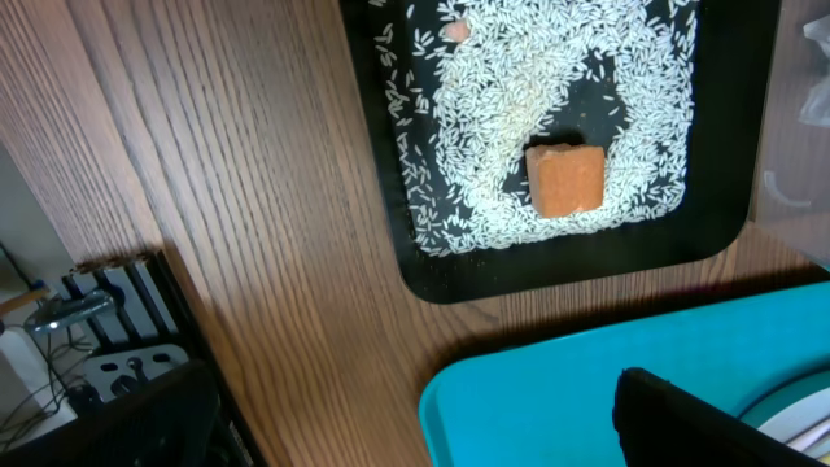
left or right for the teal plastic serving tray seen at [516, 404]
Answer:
right
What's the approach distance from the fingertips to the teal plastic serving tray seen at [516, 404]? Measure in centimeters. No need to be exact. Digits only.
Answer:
16
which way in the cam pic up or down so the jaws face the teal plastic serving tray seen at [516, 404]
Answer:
down
